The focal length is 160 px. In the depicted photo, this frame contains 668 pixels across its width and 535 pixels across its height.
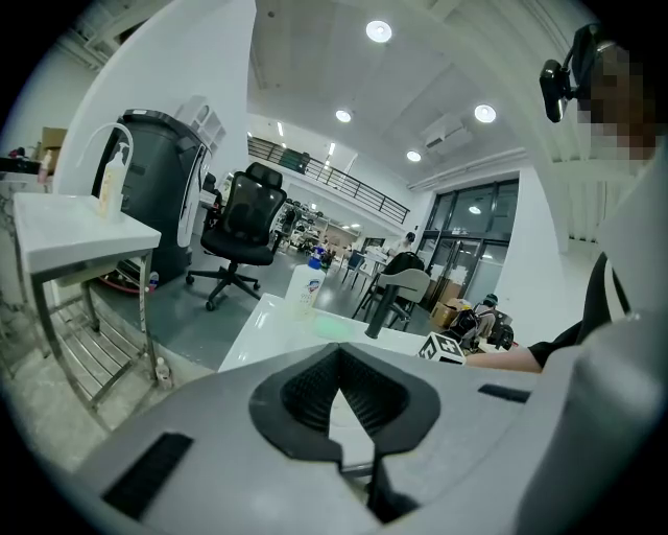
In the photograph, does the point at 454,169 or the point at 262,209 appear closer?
the point at 262,209

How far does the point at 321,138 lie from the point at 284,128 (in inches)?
60.18

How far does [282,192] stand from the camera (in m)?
1.408

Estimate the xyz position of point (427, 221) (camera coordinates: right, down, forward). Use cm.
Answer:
(359.8, -173.7, 562.3)

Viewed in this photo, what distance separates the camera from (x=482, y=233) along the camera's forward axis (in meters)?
3.451

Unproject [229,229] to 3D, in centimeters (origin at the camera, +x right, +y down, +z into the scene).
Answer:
(-93.1, -31.1, 120.9)

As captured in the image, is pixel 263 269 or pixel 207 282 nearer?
pixel 207 282

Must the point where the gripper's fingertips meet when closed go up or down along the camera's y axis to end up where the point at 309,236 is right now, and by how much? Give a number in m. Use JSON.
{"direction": "up", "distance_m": 1.064}

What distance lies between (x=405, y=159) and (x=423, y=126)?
59.27 inches

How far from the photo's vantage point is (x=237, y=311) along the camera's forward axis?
3.308ft

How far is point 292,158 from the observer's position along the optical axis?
5.415 meters

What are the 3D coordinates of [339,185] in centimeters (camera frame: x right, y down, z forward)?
(14.5, -314.8, 586.9)

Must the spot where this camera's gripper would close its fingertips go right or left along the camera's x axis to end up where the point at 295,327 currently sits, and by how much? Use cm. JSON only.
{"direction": "left", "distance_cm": 10.7}

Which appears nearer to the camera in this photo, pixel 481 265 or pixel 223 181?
pixel 223 181

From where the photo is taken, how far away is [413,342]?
0.541m

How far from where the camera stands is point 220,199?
2.607 metres

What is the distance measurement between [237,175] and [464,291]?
520.2 cm

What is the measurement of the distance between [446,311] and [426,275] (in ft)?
8.937

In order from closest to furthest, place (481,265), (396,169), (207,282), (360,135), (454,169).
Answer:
(207,282) → (481,265) → (454,169) → (360,135) → (396,169)

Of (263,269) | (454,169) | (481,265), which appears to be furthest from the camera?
(454,169)

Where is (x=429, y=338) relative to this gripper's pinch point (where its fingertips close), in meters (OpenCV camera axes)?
(0.182, 0.095, 0.168)

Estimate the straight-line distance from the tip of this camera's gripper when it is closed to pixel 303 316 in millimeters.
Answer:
314

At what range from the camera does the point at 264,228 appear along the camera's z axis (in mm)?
1360

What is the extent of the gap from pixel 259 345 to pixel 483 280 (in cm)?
486.4

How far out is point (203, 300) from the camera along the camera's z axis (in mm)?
917

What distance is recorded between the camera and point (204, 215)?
2.137 meters

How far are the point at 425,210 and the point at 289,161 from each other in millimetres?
5652
